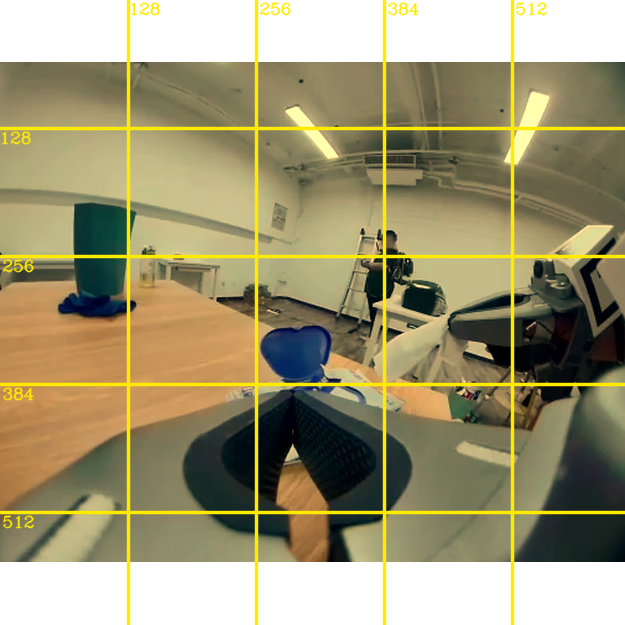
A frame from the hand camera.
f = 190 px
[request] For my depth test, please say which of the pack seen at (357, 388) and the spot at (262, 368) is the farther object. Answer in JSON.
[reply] {"value": "spot at (262, 368)"}
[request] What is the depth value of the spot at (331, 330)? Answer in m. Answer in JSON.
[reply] {"value_m": 2.93}
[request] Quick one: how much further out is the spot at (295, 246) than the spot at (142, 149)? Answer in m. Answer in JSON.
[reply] {"value_m": 3.13}
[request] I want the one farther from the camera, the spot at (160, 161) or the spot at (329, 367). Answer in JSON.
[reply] {"value": "spot at (160, 161)"}
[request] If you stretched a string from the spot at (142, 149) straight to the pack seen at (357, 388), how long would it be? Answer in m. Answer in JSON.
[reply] {"value_m": 3.22}
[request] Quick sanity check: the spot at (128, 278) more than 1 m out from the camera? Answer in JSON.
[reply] {"value": true}
